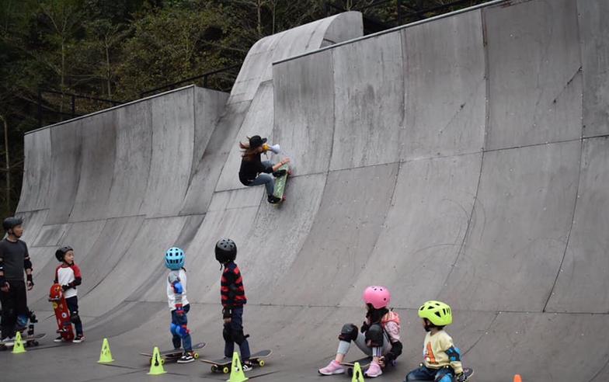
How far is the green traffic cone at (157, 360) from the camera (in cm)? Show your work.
Edges: (158, 347), (152, 375)
True span ≈ 35.6 cm
Span in the image = sqrt((158 - 152)^2 + (375 - 347)^2) = 29 px
Focal length ≈ 600 px
Distance from the camera = focal length * true span / span in the image = 600 * 35.6 / 29 = 736.6 cm
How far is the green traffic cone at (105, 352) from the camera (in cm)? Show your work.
Edges: (106, 338), (100, 363)
True span ≈ 36.1 cm
Span in the image = sqrt((106 - 100)^2 + (363 - 338)^2) = 26 px
Distance from the camera = focal length * true span / span in the image = 600 * 36.1 / 26 = 833.1 cm
